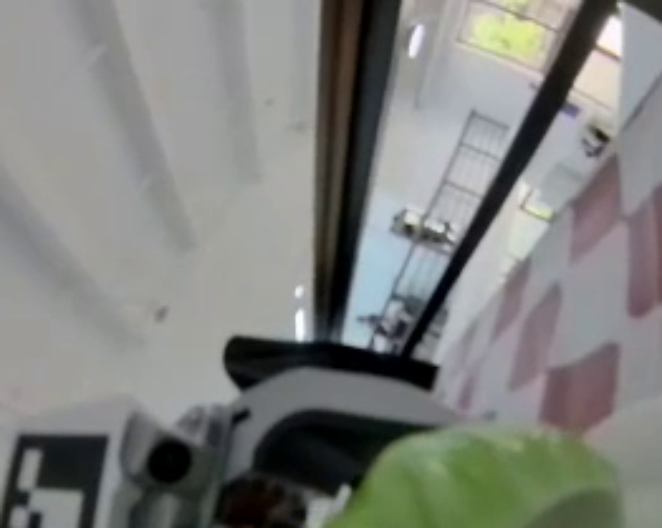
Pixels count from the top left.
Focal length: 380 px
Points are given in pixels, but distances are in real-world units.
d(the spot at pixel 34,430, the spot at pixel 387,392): 16 centimetres
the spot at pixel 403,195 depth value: 604 centimetres
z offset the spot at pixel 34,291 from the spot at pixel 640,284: 268 centimetres
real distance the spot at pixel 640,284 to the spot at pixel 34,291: 377 centimetres
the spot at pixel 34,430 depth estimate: 13 centimetres
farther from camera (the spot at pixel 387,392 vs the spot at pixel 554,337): The spot at pixel 554,337
